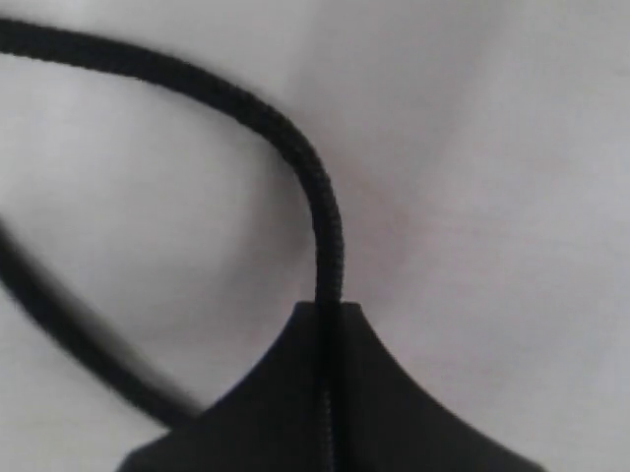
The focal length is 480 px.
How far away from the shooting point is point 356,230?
12.9 centimetres

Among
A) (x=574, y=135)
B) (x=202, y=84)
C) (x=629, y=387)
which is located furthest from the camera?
(x=629, y=387)

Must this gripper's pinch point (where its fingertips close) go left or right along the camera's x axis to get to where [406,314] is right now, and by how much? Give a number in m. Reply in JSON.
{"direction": "right", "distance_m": 0.024}

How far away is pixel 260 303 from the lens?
0.131m

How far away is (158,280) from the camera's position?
125 mm

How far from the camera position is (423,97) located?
0.394ft

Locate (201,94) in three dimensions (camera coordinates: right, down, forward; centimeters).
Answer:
(-2.5, -2.7, 10.7)

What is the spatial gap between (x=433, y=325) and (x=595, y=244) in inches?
2.03

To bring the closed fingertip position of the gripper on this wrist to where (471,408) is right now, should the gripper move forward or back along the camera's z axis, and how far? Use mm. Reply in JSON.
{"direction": "forward", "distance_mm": 32}

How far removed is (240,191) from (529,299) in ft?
0.293

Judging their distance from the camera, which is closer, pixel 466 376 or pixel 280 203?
pixel 280 203

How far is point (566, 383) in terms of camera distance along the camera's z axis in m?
0.154

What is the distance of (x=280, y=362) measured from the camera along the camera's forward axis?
0.086m

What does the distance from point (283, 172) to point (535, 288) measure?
0.081 metres

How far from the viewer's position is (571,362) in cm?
15.2

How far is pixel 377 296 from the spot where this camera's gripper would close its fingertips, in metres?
0.025

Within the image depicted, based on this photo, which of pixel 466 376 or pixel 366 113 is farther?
pixel 466 376

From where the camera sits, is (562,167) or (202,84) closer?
(202,84)

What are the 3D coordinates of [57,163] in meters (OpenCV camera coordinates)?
(-0.059, -0.012, 0.113)

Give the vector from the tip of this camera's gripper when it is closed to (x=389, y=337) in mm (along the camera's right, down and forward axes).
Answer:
(20, 1, 20)

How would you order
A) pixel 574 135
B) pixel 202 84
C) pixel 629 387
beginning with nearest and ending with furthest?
pixel 202 84
pixel 574 135
pixel 629 387

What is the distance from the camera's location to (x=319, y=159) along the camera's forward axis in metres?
0.117

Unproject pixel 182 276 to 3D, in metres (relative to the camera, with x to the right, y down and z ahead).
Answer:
(-0.034, 0.016, 0.126)

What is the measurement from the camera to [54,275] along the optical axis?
0.121 meters

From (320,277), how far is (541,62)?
0.077m

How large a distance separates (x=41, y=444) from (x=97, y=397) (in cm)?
2.2
